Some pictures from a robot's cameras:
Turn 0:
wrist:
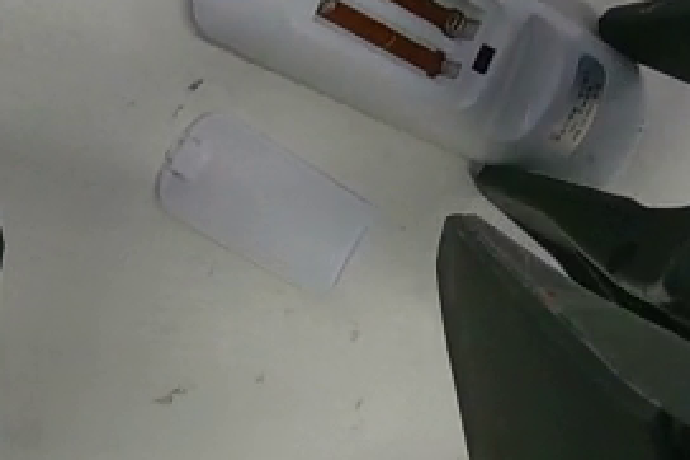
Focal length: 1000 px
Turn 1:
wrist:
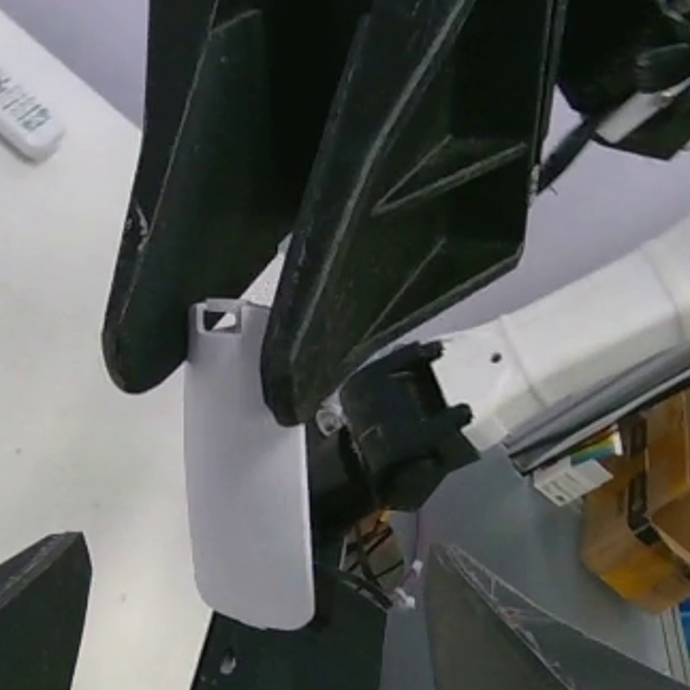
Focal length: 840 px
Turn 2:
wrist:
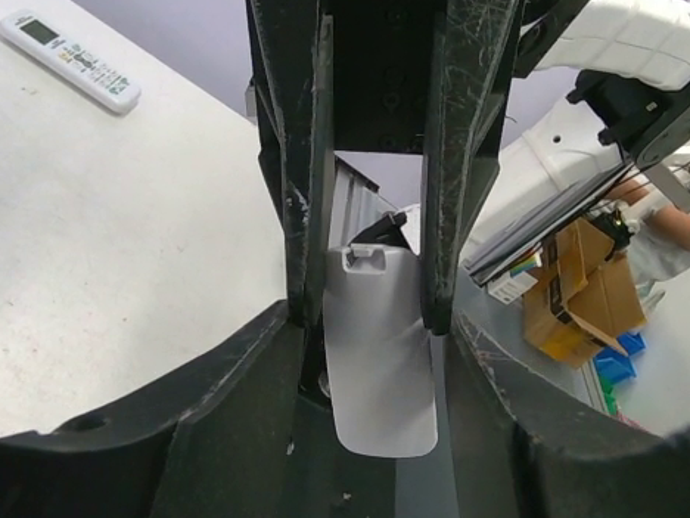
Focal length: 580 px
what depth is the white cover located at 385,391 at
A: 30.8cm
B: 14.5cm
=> B
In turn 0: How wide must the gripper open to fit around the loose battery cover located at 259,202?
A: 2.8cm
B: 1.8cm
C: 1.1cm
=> A
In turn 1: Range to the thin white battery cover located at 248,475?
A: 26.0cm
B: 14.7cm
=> B
